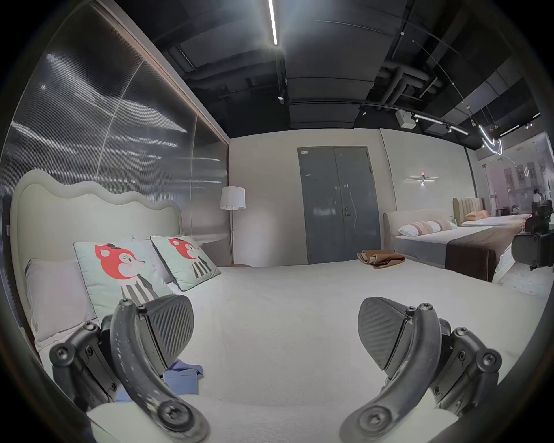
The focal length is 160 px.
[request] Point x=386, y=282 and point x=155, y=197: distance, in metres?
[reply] Looks like 1.80 metres.
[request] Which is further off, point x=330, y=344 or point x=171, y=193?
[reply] Point x=171, y=193 is further away.
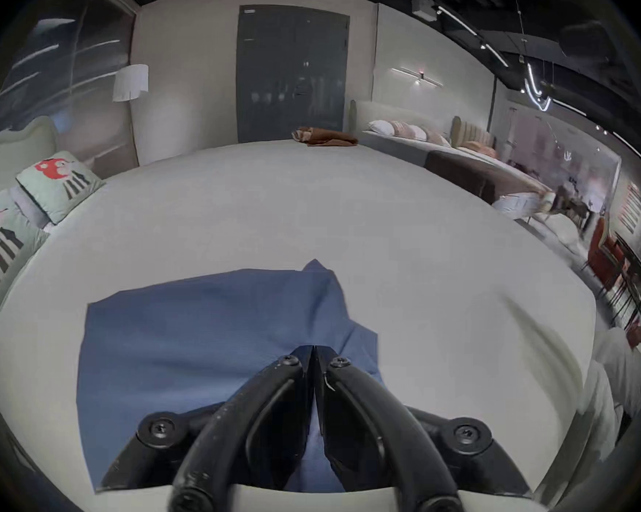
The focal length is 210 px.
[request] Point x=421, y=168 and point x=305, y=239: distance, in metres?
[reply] Looks like 0.68 metres.
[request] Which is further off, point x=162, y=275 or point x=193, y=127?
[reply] Point x=193, y=127 is further away.
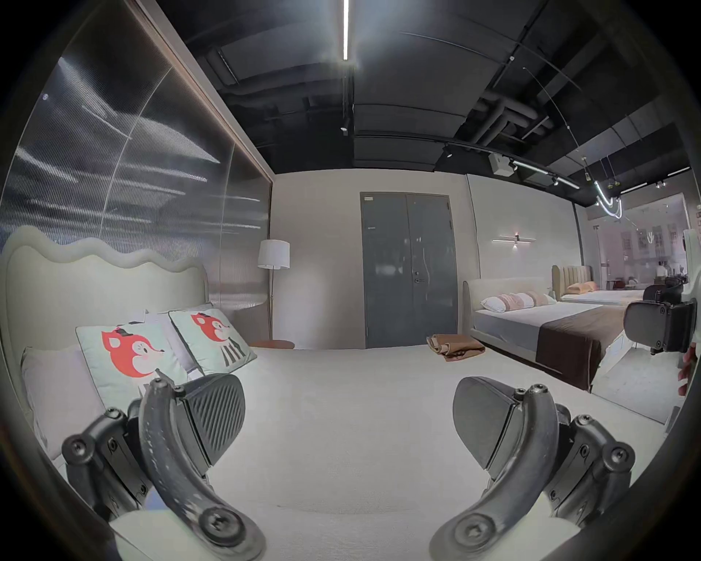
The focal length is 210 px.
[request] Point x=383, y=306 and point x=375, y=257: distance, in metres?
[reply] Looks like 0.71 metres.
